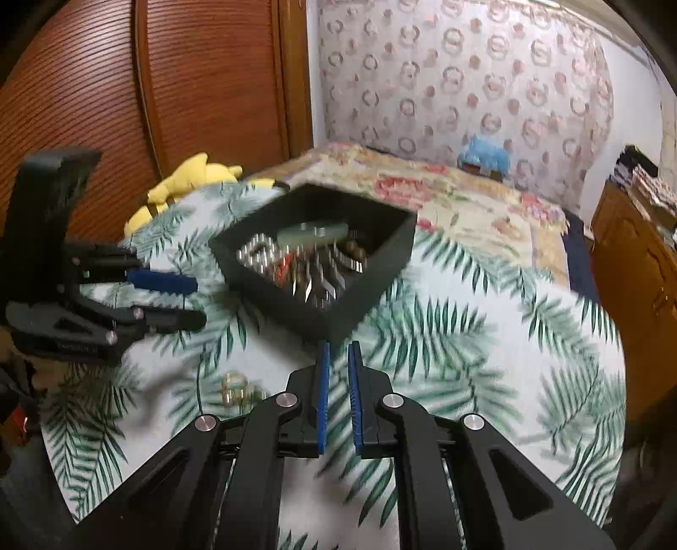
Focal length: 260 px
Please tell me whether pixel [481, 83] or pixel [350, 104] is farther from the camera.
Between pixel [481, 83] and pixel [350, 104], the object deeper in the scene is pixel [350, 104].

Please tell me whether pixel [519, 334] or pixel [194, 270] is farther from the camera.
Between pixel [519, 334] and pixel [194, 270], the object deeper in the scene is pixel [194, 270].

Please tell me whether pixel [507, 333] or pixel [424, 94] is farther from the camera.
Between pixel [507, 333] and pixel [424, 94], the object deeper in the scene is pixel [424, 94].

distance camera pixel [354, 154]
Pixel [354, 154] sits 1280 mm from the camera.

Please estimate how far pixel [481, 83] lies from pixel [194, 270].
Going straight from pixel [481, 83] to pixel [194, 270] covers 2014 mm.

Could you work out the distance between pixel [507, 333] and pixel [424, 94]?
Measured in 3D, the distance from pixel [507, 333] to pixel [424, 94] is 1983 mm.

